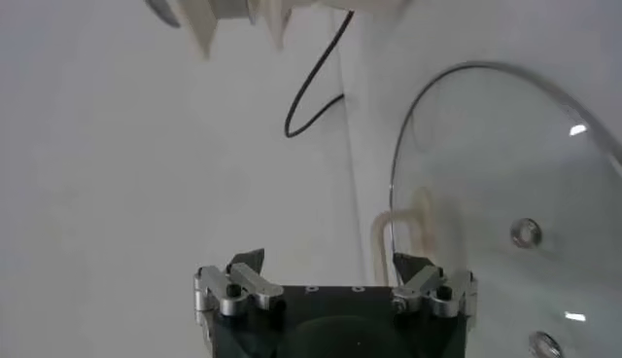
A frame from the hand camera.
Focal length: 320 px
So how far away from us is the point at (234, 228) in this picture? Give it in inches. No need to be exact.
21 in
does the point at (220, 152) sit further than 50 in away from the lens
nope
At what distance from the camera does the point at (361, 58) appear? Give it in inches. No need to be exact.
18 in
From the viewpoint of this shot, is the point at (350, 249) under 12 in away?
nope
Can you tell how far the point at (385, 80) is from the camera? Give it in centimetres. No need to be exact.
36 cm
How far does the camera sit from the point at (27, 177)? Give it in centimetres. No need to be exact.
53 cm
